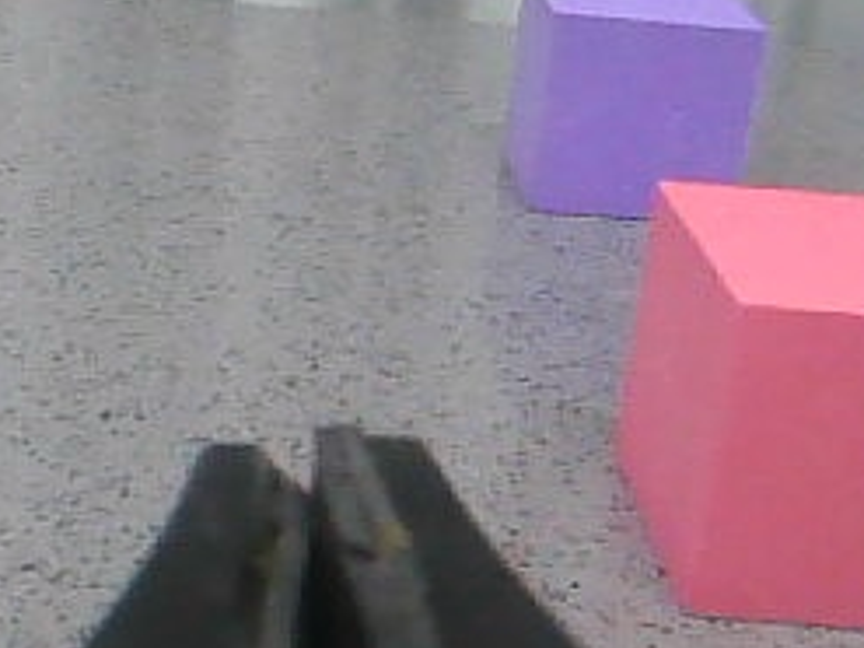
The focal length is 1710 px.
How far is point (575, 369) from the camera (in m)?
0.40
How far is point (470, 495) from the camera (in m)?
0.34
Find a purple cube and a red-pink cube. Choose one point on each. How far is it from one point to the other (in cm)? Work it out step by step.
Purple cube: pixel (638, 68), depth ≈ 48.3 cm
Red-pink cube: pixel (848, 401), depth ≈ 29.0 cm
Offset across the image ≈ 6.7 cm
Depth offset = 48.3 − 29.0 = 19.3 cm
Straight-line distance = √(offset across the image² + depth offset²) = √(6.7² + 19.3²) = 20.4 cm
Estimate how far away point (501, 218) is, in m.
0.49
